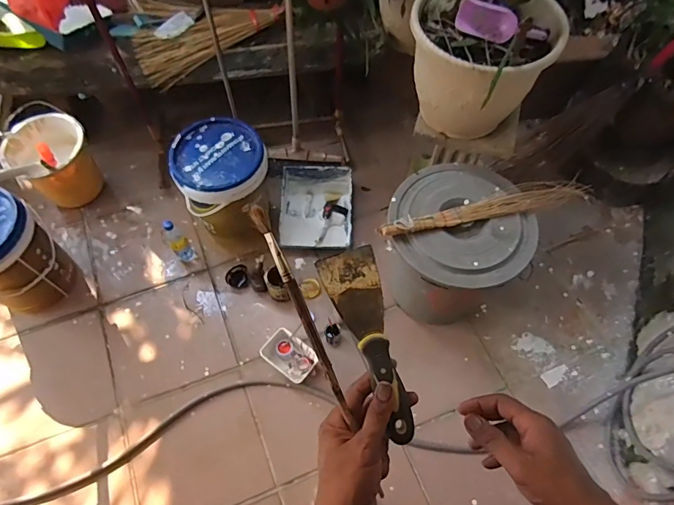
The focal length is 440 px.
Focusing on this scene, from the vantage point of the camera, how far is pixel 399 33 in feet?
5.476

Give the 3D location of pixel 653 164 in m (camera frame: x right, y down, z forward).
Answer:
(1.085, -0.301, 1.555)

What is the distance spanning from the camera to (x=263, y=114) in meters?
1.803

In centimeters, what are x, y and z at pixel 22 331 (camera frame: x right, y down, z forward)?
(-105.7, 26.7, 146.5)

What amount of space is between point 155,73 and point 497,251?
1331 mm

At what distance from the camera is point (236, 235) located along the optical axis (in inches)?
62.48

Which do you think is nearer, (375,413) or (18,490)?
(375,413)

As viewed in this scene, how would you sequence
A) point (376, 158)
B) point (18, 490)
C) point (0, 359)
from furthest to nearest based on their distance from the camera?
point (376, 158) → point (0, 359) → point (18, 490)

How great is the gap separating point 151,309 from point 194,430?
0.442 meters

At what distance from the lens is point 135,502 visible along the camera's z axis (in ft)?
4.076

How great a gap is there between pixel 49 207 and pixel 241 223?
2.292 ft

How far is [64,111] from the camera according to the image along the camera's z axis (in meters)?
1.577

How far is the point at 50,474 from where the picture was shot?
4.119ft

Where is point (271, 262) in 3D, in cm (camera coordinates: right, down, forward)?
(-22.1, 3.6, 148.4)

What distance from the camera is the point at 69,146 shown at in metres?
1.590

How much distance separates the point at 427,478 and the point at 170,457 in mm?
767

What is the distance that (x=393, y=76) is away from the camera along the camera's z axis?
171.5cm

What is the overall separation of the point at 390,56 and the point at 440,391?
1203mm

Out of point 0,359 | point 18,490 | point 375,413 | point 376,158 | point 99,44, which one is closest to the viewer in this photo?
point 375,413

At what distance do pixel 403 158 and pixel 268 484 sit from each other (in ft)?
4.150

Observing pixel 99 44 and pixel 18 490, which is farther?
pixel 99 44

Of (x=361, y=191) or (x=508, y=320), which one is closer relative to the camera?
(x=508, y=320)

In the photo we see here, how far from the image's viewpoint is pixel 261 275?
4.954 feet
